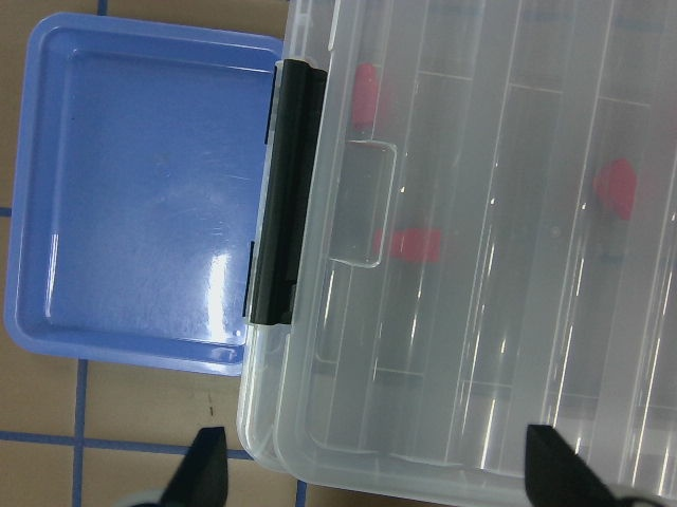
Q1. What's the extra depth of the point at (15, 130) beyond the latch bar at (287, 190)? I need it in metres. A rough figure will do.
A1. 0.17 m

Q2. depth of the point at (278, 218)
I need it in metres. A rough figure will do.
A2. 0.33 m

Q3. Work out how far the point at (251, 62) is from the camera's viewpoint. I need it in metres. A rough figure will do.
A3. 0.49 m

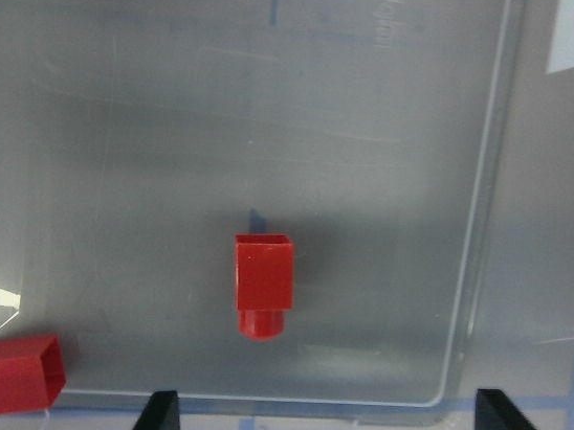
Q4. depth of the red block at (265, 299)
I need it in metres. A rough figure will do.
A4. 0.26 m

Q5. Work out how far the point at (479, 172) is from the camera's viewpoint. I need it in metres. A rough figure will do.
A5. 0.31 m

